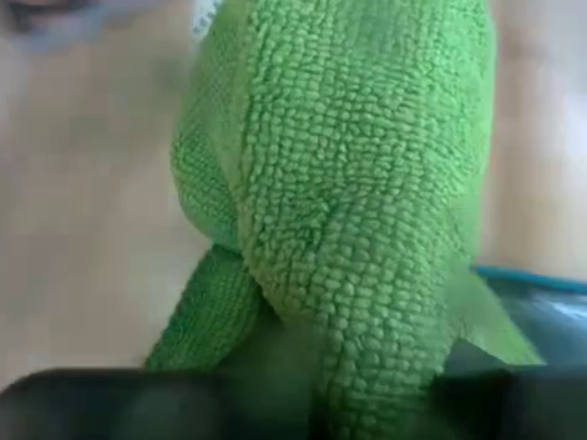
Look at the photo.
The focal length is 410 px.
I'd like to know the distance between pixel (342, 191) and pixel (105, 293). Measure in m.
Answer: That's roughly 0.132 m.
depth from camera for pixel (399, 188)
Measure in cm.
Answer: Estimated at 7.4 cm.
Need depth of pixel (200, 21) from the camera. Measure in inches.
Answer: It's about 8.1 in away.
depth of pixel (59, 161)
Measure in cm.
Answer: 18.2 cm from the camera.
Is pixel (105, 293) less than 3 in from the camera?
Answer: No.
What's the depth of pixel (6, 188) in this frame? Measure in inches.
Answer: The camera is 7.0 in from pixel (6, 188).
